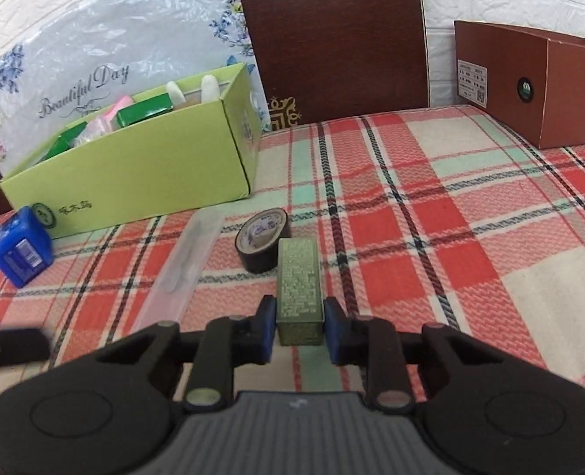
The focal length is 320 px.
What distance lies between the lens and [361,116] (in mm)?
363

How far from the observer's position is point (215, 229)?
0.249 meters

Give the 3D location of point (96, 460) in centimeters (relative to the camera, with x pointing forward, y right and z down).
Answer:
(3.5, -3.1, 3.6)

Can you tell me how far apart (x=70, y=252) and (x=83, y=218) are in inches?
1.42

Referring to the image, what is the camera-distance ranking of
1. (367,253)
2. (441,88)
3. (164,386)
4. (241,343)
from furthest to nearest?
(441,88) → (367,253) → (241,343) → (164,386)

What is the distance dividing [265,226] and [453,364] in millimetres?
164

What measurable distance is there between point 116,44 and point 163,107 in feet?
0.433

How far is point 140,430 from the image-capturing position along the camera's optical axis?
0.147 ft

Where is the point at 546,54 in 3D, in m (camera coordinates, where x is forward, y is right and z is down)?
(0.179, 0.218, -0.155)

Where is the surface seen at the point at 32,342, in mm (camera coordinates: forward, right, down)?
(103, -114, 47)

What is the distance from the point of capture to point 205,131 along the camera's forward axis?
0.229m

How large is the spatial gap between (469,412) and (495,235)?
6.90 inches

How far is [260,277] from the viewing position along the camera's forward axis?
207mm

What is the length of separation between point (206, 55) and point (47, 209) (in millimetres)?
249

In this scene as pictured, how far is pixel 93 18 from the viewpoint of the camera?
0.279 m

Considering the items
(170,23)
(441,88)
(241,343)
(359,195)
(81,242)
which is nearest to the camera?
(241,343)

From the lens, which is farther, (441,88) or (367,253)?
(441,88)

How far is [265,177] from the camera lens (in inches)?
11.51

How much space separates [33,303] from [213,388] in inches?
10.77

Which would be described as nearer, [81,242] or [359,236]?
[359,236]

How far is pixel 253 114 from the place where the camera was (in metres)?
0.331

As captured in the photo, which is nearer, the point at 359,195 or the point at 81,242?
the point at 359,195

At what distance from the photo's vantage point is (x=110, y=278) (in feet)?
0.750
